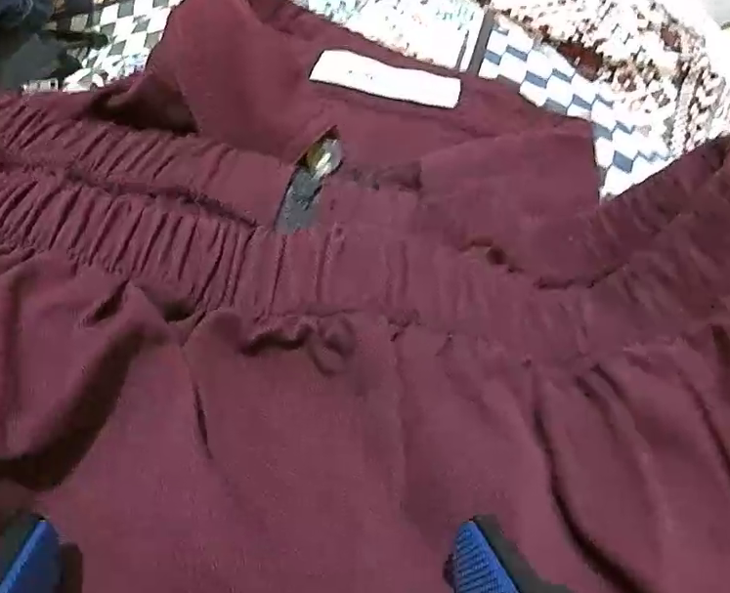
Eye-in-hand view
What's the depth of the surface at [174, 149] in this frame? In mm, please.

The camera is 193 millimetres from the surface at [174, 149].

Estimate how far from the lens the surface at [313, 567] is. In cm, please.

That's 11.8 centimetres.

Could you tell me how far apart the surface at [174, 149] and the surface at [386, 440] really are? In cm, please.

Around 12.0 centimetres.

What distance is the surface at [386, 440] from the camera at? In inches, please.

About 5.7 inches.

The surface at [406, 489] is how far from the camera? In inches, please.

I'd estimate 5.5 inches.

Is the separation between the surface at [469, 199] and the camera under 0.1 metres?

no

